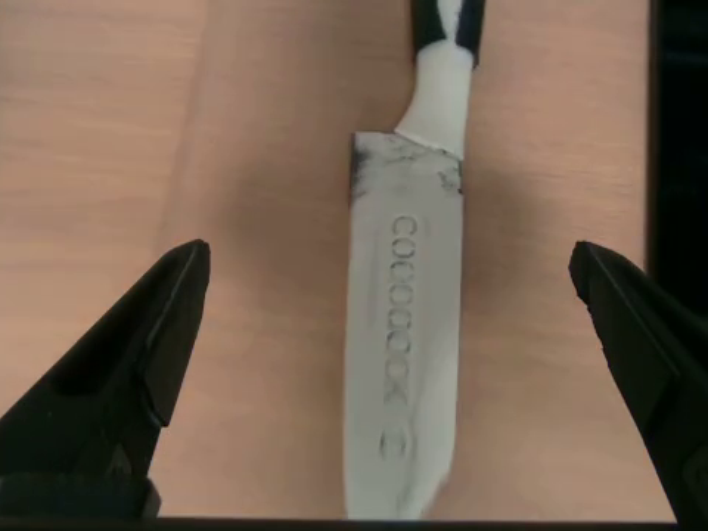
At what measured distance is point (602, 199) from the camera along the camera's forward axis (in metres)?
0.205

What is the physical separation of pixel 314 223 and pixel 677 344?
145 millimetres

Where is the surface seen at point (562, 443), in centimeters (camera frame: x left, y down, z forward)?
(-7.9, 6.8, 18.4)

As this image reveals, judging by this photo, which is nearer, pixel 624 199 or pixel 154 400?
pixel 154 400

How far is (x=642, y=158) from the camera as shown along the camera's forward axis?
209 millimetres

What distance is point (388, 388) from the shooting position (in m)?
0.180

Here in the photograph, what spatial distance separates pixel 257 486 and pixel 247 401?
3.1 cm

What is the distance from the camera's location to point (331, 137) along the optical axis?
21.7 centimetres

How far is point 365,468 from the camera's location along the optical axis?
0.580 feet

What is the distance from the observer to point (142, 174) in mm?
217

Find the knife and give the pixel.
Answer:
[404, 368]

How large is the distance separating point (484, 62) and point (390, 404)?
159mm

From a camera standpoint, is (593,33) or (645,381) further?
(593,33)

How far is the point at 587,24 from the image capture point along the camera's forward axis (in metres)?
0.225

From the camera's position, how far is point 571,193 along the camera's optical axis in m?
0.206

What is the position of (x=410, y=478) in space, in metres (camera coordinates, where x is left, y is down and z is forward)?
(-0.020, 0.076, 0.172)

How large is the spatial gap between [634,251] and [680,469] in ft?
0.439

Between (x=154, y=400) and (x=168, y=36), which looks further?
(x=168, y=36)
